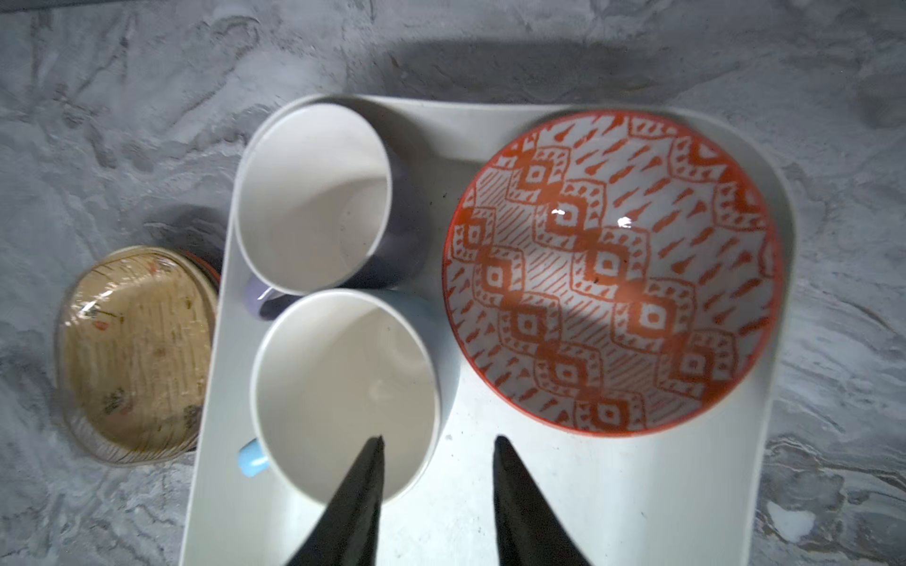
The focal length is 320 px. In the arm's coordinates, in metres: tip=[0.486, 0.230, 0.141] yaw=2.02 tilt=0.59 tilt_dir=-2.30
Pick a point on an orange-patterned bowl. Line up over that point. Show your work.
Orange-patterned bowl: pixel (615, 284)
Spot straight below the gripper: (448, 427)
Gap right in the image ≈ 0.074 m
Gap up in the image ≈ 0.049 m
Image right, in the arm's axes = (cos(yaw), sin(yaw)) = (cos(2.02), sin(2.02)) = (-0.434, 0.901)
Image up, in the arm's axes = (-sin(yaw), cos(yaw)) = (-0.901, -0.434)
Move = gap right * image right + gap up * image up = 0.074 * (-0.434, 0.901) + 0.049 * (-0.901, -0.434) = (-0.076, 0.045) m
New position = tip + move = (0.486, 0.230) + (-0.076, 0.045) = (0.410, 0.275) m
Distance to move = sqrt((-0.076)^2 + 0.045^2) = 0.088 m
Lined up already (within 0.02 m)? 0.088 >= 0.02, so no
